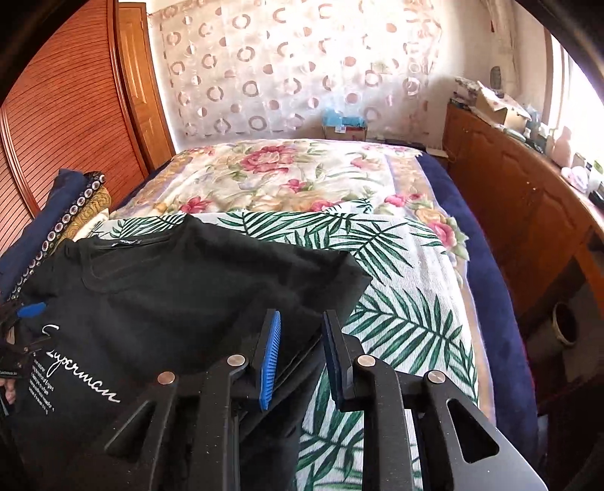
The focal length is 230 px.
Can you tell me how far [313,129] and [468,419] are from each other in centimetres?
190.3

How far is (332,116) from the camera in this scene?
58.89 inches

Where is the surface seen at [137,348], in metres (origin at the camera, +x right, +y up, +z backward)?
(-0.134, -0.076, -0.149)

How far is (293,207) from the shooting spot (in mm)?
701

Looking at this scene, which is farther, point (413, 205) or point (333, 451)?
point (413, 205)

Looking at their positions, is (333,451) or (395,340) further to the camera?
(395,340)

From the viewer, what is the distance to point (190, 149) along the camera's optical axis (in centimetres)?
115.0

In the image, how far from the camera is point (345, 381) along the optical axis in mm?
70

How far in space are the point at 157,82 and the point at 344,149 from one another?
1.804 m

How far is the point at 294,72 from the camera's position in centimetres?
132.5

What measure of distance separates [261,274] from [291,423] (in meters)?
0.120

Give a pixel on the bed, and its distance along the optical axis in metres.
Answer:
(396, 302), 0.160 metres

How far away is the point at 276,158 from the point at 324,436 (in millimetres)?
1046

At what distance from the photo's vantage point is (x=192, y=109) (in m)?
1.563

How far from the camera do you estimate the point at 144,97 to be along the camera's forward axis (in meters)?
1.253

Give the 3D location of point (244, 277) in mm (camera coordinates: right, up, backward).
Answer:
(-47, -18, -193)

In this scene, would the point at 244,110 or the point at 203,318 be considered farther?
the point at 244,110

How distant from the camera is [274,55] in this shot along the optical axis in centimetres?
122.8
